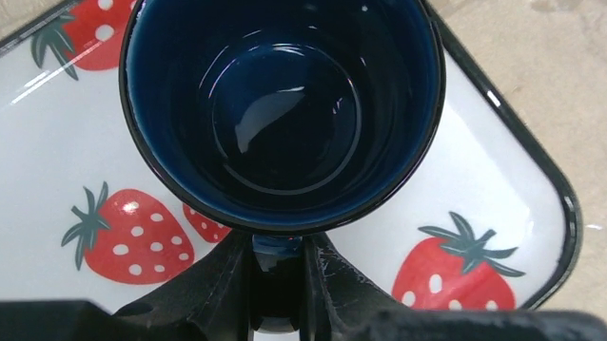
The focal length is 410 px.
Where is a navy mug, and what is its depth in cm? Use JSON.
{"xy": [283, 62], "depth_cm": 16.3}
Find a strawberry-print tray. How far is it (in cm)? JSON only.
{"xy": [39, 217], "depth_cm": 20.2}
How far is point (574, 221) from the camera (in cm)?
21.0
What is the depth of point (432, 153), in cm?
22.1
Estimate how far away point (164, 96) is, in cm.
13.2
